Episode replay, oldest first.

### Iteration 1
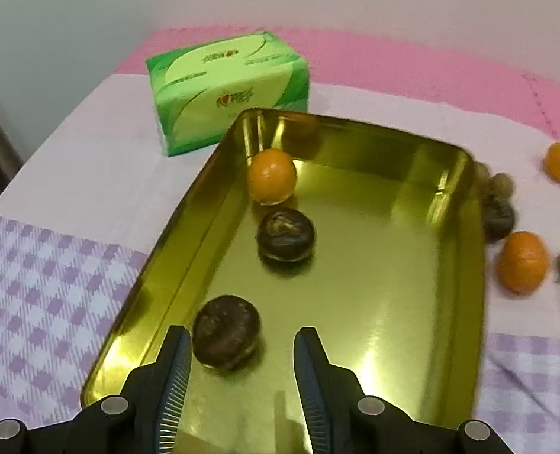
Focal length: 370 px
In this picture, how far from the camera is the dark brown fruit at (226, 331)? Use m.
From the lens, the dark brown fruit at (226, 331) is about 0.182 metres away.

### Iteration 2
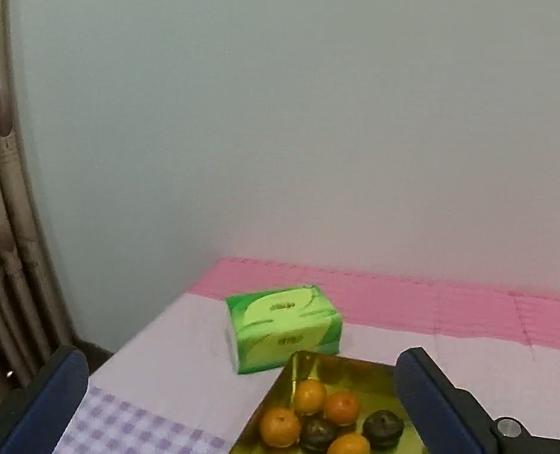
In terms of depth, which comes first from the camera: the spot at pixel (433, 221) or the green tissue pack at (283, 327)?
Looking at the spot at pixel (433, 221) and the green tissue pack at (283, 327), the camera sits closer to the green tissue pack at (283, 327).
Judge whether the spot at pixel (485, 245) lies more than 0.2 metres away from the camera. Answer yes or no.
yes
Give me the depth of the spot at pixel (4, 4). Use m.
The camera depth at the spot at pixel (4, 4) is 0.703 metres.
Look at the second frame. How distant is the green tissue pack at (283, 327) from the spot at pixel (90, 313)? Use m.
From the spot at pixel (90, 313) to the green tissue pack at (283, 327) it is 0.871 metres.
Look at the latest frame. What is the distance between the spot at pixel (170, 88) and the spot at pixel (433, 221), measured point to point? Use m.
The spot at pixel (170, 88) and the spot at pixel (433, 221) sit about 0.542 metres from each other.
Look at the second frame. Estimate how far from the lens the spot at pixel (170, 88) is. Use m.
The spot at pixel (170, 88) lies at roughly 0.654 metres from the camera.
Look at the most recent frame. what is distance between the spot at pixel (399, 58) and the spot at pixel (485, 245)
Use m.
The spot at pixel (399, 58) and the spot at pixel (485, 245) sit about 0.335 metres from each other.
